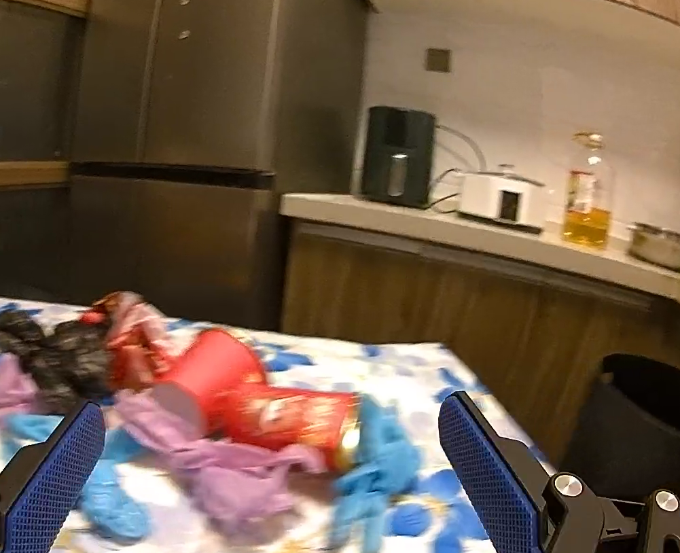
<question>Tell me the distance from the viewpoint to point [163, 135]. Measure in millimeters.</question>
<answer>920 millimeters.</answer>
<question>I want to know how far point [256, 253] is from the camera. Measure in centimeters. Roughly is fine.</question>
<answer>92 centimeters.</answer>
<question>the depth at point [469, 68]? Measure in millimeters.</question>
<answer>1296 millimeters.</answer>
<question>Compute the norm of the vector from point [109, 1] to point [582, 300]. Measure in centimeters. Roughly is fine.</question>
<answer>151 centimeters.</answer>
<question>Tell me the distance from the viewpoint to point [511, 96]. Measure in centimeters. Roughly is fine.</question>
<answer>127 centimeters.</answer>
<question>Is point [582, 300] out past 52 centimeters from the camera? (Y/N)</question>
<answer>Y.</answer>
